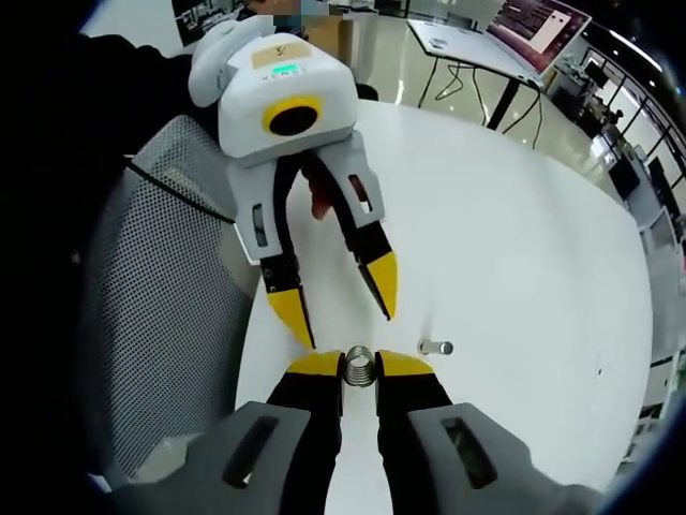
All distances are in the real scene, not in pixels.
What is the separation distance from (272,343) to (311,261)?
0.10 metres

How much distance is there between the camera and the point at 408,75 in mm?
1765

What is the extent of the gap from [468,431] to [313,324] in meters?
0.20

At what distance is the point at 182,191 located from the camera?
161 mm

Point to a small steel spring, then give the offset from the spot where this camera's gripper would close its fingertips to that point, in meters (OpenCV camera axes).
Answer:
(360,364), offset (0.001, -0.005, -0.017)

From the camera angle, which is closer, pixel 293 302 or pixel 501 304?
pixel 293 302

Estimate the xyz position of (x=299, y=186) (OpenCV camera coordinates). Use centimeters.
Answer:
(-6.9, -9.3, 29.1)

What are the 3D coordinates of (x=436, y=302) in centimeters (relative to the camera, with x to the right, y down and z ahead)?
(9.4, 5.2, 23.3)

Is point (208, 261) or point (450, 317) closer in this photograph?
point (208, 261)

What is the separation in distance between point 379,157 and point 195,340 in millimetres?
338

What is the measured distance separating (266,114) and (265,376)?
0.23 metres

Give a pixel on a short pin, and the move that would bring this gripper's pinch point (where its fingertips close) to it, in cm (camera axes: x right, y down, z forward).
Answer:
[435,347], offset (6.9, 1.7, 4.8)

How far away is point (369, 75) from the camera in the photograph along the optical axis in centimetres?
176.4

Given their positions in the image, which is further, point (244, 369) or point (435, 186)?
point (435, 186)

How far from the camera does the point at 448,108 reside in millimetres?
1562

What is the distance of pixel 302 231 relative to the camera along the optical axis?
0.27 m

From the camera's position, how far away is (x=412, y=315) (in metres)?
0.23

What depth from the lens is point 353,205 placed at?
142 millimetres

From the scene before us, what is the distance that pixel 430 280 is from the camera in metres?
0.24
